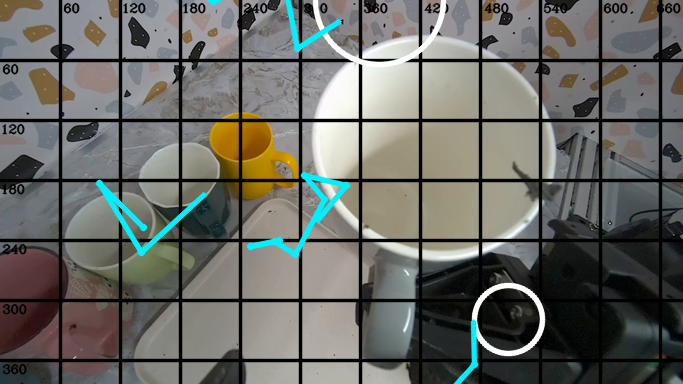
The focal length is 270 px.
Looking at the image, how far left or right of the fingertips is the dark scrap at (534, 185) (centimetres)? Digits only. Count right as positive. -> 6.6
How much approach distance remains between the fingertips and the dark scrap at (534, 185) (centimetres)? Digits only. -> 1.7
